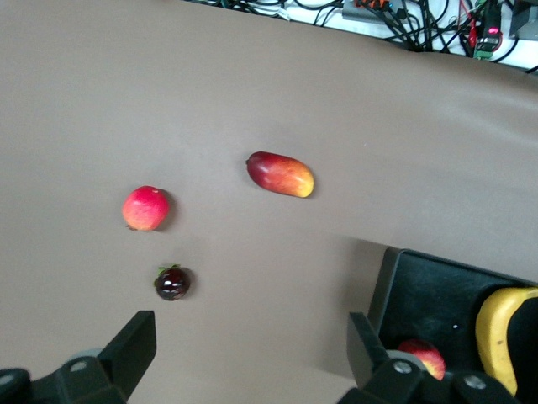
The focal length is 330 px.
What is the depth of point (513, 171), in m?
0.560
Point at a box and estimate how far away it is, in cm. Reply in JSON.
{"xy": [437, 290], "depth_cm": 57.4}
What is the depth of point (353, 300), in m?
0.591
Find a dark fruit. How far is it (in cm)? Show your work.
Location: (171, 283)
Opposite edges: (166, 268), (177, 299)
Size in pixels = √((177 - 166)² + (299 - 268)²) = 33 px
True size ≈ 5.8 cm
Depth = focal length × true size / size in pixels = 330 × 5.8 / 33 = 58.0 cm
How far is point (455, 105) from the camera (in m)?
0.568
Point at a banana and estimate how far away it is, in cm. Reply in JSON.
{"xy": [504, 335], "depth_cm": 52.7}
